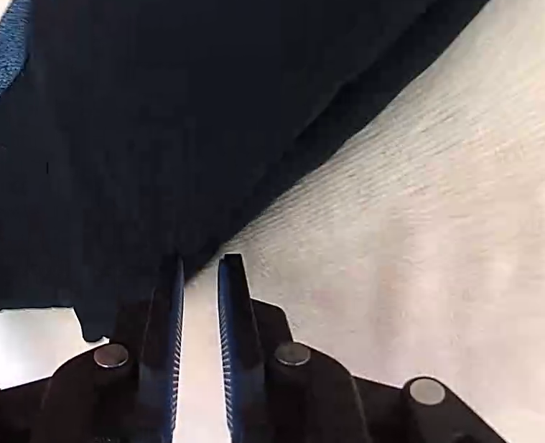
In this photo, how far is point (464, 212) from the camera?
113mm

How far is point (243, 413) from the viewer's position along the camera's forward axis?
0.251 ft

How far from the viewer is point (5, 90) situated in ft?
0.873

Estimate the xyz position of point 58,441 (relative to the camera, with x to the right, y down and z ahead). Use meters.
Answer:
(-0.031, 0.035, 0.056)

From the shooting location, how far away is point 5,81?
0.859 ft

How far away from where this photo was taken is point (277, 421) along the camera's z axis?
0.250 ft

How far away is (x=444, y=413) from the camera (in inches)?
2.74

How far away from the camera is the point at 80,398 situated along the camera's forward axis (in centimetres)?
6.7

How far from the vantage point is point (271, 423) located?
75mm

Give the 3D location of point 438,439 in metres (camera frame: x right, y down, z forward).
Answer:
(0.029, 0.037, 0.064)

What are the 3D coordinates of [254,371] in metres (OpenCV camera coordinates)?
(-0.003, 0.030, 0.084)

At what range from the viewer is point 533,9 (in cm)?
8.6
